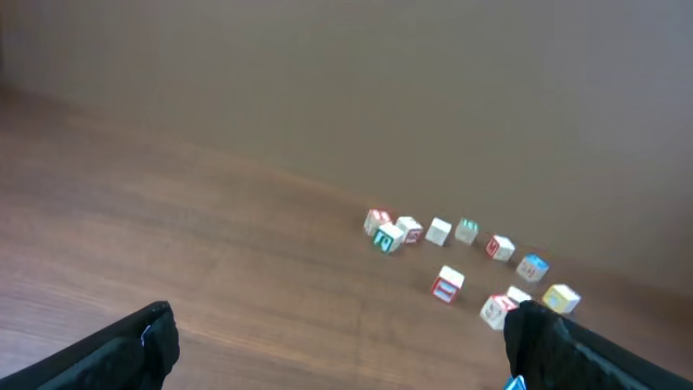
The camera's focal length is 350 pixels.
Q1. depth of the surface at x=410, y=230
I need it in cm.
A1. 53.1 centimeters

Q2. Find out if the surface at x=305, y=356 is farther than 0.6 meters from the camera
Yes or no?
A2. no

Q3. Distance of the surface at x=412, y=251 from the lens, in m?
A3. 0.520 meters

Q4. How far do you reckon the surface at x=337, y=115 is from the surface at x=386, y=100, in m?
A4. 0.084 meters

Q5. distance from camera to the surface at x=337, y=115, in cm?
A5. 58.5 centimeters

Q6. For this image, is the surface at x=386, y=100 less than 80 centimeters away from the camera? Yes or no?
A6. yes

